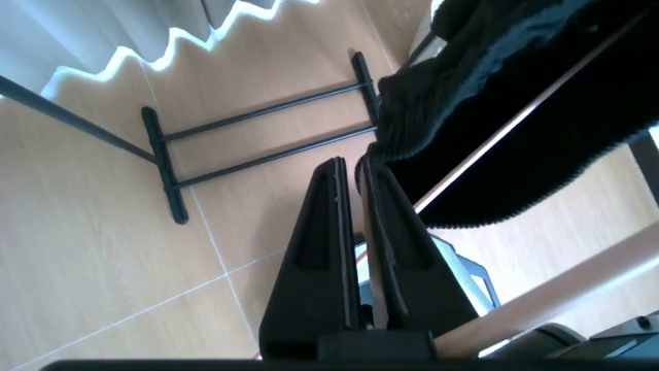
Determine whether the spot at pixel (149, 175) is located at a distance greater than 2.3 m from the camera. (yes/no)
no
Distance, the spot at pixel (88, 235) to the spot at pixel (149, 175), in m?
About 0.28 m, straight-line.
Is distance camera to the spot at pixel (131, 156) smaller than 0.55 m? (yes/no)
no
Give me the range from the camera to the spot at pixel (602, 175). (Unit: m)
Its depth is about 1.42 m.
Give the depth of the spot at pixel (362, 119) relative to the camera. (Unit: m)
About 1.31 m from the camera.
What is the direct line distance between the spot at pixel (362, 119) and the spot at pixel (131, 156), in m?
Best guess: 0.86 m.
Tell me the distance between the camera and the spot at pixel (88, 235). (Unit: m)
1.13 m, roughly.
